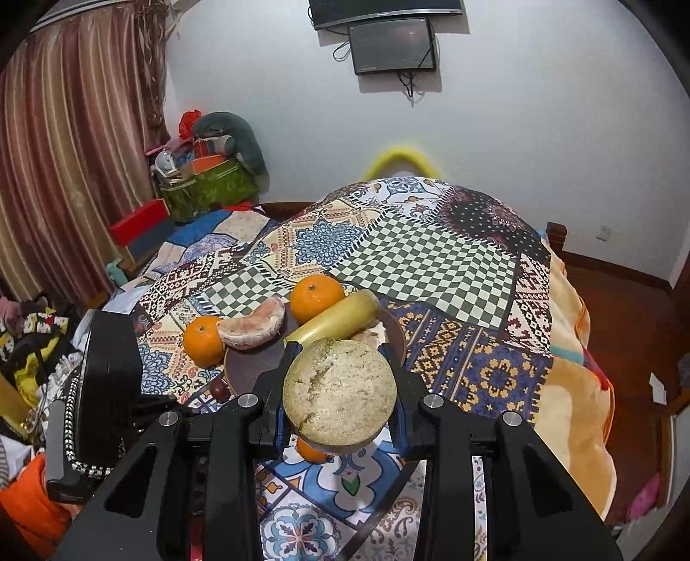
Prompt: Give me the depth of the spot at x=473, y=228. (in mm) Number only.
Response: 450

Prompt: Check whether the distance from the camera to the spot at x=358, y=247 exceeds 300 mm.
Response: Yes.

Prompt: How far back from the lens is the spot at x=141, y=427, in mm? Number only.
Response: 134

Prompt: whats closer to the camera the spot at x=379, y=327 or the spot at x=487, y=153
Response: spot at x=379, y=327

Prompt: Would you say the spot at x=524, y=256 or the spot at x=363, y=166 is farther from the camera?
Response: spot at x=363, y=166

Prompt: How far does the spot at x=379, y=327 sit from the spot at x=473, y=228, in mm? Number only.
Response: 310

Prompt: Determine the distance from the spot at x=524, y=256 to the spot at x=487, y=153. (in mm) Number only.
Response: 970

Prompt: How far would I have to move to get from the spot at x=141, y=427 to the spot at x=363, y=166 in a straight line, in mm? Number only.
Response: 1484

